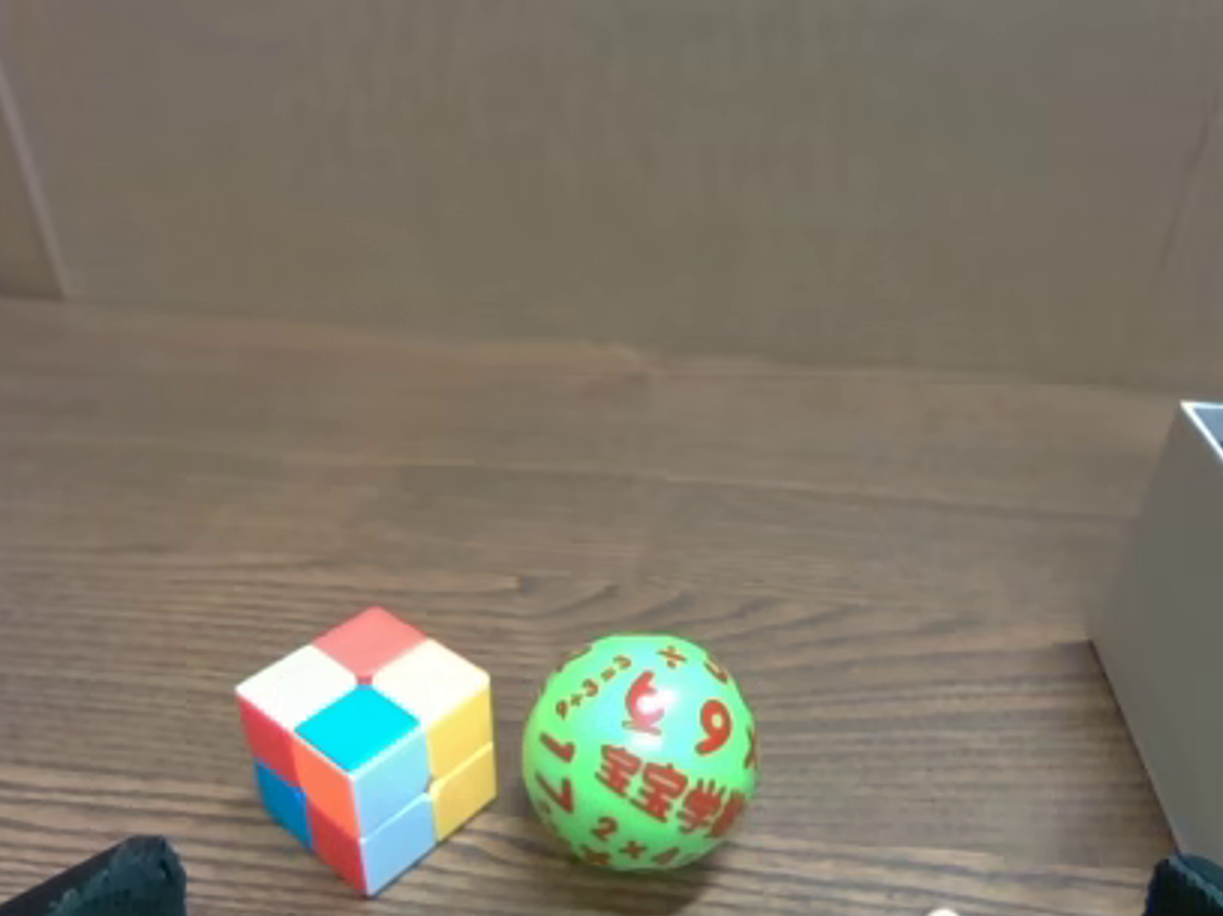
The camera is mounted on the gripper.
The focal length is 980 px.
| the multicoloured cube observed depth (mm) | 261 |
| the multicoloured cube physical width (mm) | 70 |
